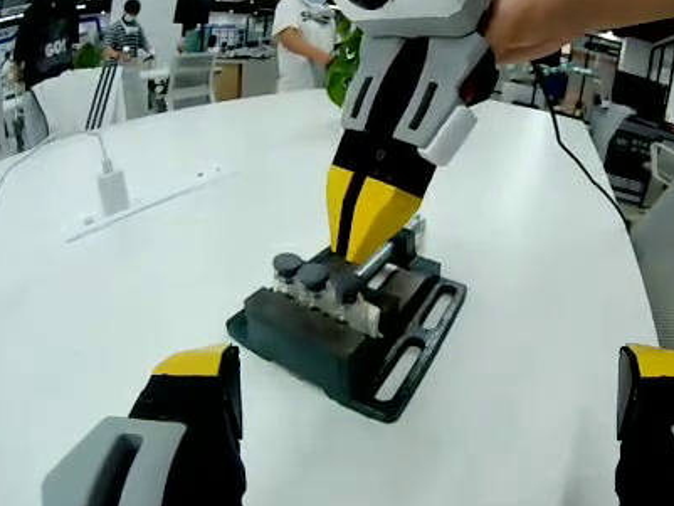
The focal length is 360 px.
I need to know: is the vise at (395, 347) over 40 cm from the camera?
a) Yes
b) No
b)
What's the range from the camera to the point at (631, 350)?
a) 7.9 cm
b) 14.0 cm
a)
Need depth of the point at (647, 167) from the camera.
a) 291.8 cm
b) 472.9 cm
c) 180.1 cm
c)
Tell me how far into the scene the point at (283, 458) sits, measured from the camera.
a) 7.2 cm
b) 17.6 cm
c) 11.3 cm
b)
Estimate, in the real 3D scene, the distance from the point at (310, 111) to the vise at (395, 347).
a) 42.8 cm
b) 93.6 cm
b)
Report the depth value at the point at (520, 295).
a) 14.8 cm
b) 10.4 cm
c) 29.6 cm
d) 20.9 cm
c)
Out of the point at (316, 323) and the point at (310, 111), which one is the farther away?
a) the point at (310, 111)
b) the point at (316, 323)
a)
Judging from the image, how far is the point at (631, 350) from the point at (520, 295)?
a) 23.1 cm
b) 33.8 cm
a)
